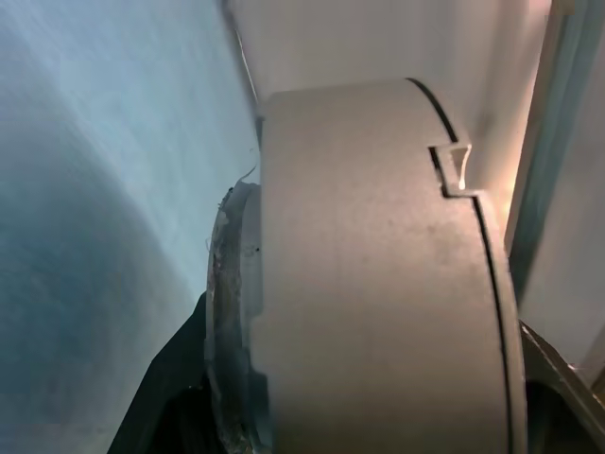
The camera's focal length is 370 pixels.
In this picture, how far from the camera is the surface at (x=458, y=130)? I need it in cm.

6.6

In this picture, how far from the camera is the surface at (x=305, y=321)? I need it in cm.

5.7

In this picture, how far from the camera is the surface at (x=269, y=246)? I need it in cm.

6.0

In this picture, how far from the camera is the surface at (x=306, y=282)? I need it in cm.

5.8

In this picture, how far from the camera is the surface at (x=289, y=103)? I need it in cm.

7.3

